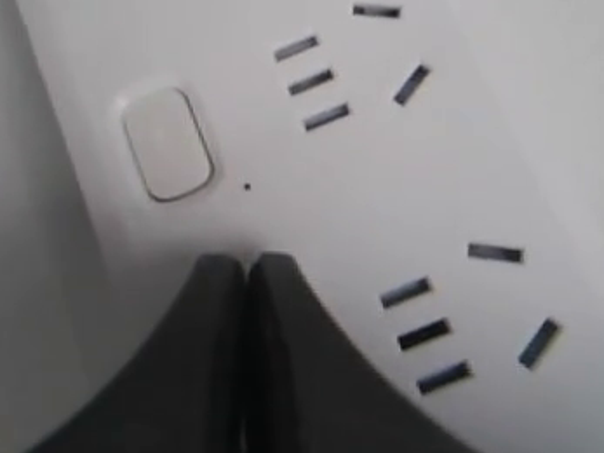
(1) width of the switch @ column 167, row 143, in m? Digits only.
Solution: 0.011
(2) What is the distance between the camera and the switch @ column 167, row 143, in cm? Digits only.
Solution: 12.7
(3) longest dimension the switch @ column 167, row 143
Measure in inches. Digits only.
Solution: 0.6
